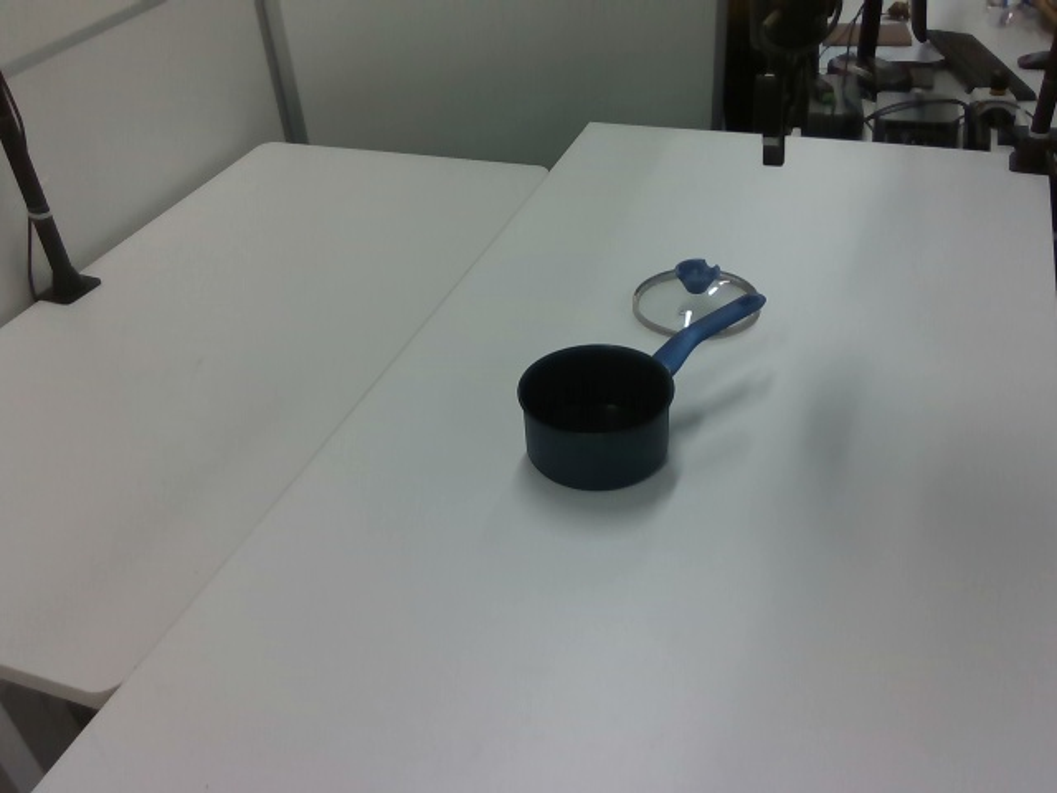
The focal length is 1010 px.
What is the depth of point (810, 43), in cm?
98.6
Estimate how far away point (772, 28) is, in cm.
98.1
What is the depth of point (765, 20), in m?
0.980
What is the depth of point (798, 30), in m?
0.975
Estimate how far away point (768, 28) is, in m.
0.983
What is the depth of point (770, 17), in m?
0.975
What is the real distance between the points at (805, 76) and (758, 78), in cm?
9.5
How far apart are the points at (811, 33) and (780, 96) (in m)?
0.066
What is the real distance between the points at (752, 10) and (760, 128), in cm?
11.3
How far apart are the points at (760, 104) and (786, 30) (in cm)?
7.2
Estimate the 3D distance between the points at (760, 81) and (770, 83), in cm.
1.0
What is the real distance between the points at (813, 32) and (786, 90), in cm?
6.1
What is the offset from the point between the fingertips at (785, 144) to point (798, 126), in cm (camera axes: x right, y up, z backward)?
2.1, 2.7, -2.7
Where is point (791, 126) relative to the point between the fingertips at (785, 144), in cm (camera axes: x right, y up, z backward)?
1.5, 2.8, -3.0
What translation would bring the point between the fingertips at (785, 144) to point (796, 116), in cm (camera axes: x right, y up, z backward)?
1.8, 3.6, -2.0
